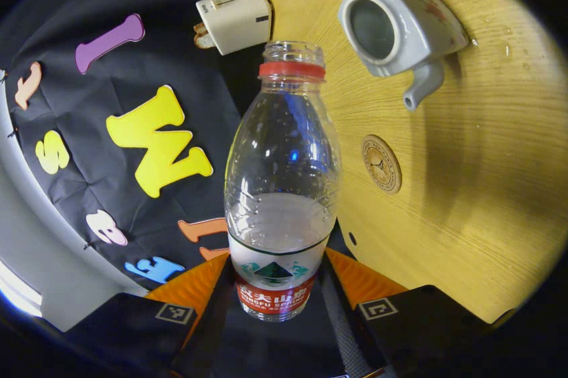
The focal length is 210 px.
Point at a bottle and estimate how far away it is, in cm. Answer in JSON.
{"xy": [283, 167], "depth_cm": 8.9}
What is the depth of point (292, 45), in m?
0.09
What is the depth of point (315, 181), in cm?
9.3
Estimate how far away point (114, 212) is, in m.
0.67
